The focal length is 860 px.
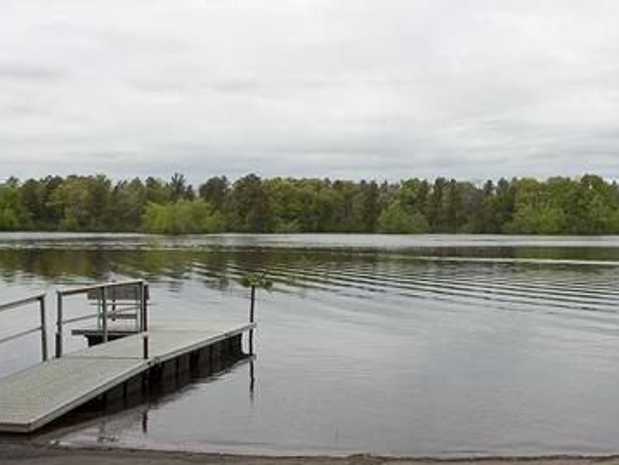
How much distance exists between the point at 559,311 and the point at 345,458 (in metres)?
20.9

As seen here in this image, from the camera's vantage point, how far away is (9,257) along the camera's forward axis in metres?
65.8

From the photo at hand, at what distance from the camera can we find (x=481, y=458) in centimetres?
946

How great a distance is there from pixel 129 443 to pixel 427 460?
4.78m

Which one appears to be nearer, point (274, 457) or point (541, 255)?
point (274, 457)

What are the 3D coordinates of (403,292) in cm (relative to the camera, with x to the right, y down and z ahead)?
(406, 253, 3651)

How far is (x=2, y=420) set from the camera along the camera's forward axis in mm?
11469

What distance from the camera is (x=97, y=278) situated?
43.9 meters

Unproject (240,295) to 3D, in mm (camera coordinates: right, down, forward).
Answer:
(-2685, 2553, 36414)

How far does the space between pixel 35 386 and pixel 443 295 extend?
23358mm

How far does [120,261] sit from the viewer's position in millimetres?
60806

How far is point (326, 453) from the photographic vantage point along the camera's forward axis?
11390mm

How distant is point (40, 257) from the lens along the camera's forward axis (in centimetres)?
6516

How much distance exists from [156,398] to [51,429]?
3538 mm

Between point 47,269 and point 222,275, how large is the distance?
10.4 metres

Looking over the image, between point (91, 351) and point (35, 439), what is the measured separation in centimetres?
530

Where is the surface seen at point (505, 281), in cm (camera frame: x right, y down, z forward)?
(966, 245, 4137)

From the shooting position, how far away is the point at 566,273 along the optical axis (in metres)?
47.1

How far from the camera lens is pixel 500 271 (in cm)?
4911
